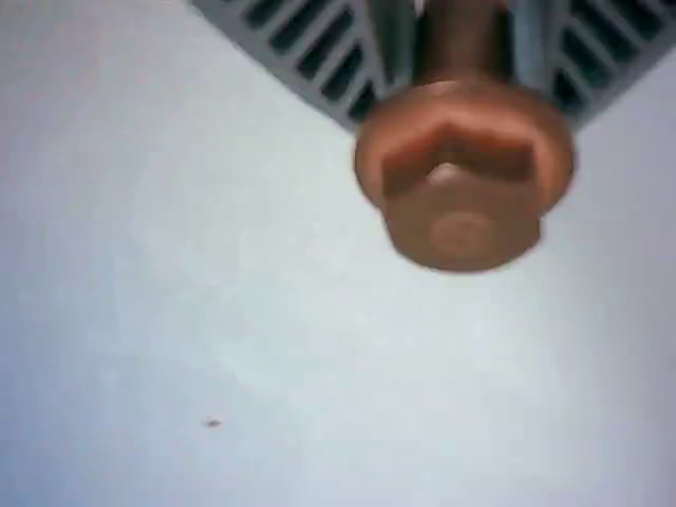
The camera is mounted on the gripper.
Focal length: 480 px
For this photo, is the spot at pixel (596, 350) or the spot at pixel (158, 344) closer to the camera? The spot at pixel (596, 350)
